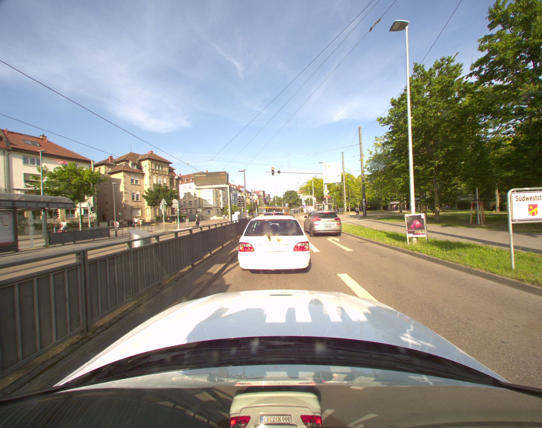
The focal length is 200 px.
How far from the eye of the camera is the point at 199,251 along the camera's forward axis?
5616 mm

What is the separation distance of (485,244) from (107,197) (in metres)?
60.6

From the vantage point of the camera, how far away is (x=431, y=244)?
7430 millimetres

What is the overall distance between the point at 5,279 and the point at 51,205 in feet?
23.4

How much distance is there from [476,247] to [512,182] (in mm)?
7341

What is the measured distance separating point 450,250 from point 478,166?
32.2 ft

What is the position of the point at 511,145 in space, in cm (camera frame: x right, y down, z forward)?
(1206, -336, 1035)

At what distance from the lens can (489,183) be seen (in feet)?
44.3

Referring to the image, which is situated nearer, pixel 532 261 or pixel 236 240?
pixel 532 261

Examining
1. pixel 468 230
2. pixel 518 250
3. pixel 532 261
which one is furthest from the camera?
pixel 468 230

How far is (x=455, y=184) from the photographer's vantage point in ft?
51.2

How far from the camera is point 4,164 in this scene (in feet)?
99.8

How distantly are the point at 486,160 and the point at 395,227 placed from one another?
20.4 feet

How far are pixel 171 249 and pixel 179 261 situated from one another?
1.36 ft

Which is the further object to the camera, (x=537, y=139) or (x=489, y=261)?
(x=537, y=139)

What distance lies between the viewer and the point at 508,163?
941 cm

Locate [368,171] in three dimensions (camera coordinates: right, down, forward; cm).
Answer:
(1094, -477, 2355)

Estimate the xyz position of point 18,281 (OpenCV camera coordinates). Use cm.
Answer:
(-715, 189, 566)

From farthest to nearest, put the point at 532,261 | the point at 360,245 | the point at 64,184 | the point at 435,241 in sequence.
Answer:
1. the point at 64,184
2. the point at 360,245
3. the point at 435,241
4. the point at 532,261

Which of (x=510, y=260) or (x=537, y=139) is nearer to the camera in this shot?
(x=510, y=260)

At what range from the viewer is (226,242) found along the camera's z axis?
28.4 feet

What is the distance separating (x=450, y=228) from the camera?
11.0m

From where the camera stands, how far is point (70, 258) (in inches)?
350
